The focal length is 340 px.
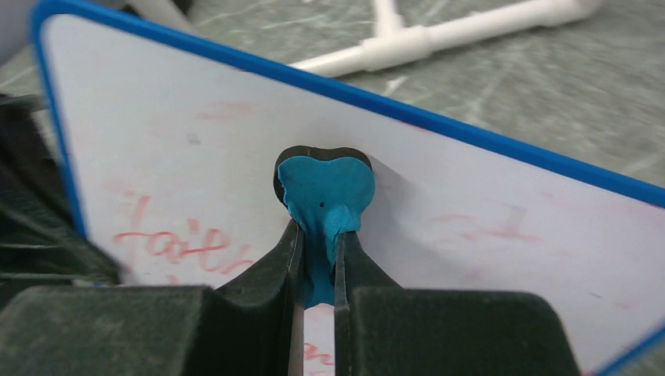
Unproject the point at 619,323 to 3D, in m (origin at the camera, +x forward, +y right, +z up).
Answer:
(0.162, 0.135, -0.066)

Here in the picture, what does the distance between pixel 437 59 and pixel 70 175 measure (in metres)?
0.34

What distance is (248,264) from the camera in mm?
185

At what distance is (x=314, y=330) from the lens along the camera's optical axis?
188mm

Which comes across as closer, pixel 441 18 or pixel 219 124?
pixel 219 124

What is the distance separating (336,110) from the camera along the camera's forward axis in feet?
0.44

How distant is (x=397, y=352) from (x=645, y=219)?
0.508 ft

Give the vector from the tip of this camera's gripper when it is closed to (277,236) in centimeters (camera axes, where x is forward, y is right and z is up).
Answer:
(2.1, -2.5, -0.6)

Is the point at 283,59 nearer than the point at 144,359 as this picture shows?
No

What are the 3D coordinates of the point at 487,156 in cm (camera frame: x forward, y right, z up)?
(13.0, 5.7, 1.2)

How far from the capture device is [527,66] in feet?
1.13

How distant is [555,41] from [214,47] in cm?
35.8

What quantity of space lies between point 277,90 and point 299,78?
0.01m

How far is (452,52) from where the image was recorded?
368mm

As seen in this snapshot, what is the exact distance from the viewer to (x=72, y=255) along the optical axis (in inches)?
8.03

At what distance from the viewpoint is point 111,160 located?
16.7 cm

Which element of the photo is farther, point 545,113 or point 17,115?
point 545,113

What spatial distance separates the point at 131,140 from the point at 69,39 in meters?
0.05

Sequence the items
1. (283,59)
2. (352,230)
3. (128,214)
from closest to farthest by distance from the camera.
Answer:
(352,230) < (128,214) < (283,59)

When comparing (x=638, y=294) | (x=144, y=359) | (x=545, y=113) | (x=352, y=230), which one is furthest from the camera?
(x=545, y=113)

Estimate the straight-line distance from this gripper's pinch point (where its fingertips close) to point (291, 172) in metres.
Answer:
0.04

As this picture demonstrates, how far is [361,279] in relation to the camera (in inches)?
3.34

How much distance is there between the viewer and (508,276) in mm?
159

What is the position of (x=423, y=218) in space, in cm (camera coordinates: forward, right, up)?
(15.1, 3.8, -1.4)

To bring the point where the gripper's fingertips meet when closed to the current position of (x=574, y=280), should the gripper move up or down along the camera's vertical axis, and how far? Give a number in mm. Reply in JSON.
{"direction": "down", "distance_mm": 24}

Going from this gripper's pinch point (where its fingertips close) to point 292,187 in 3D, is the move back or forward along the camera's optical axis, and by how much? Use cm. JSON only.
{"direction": "back", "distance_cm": 2.8}

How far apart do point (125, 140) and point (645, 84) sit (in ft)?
1.38
